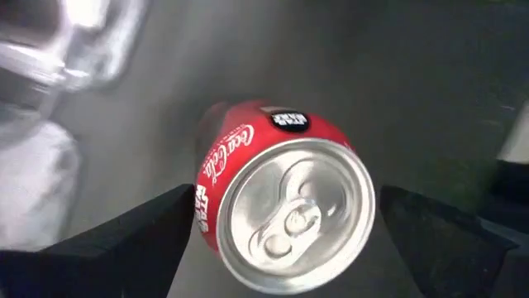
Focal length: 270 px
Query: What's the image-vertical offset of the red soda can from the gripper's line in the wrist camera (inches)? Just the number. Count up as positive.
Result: 0.5
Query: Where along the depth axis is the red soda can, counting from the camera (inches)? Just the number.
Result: 3.4
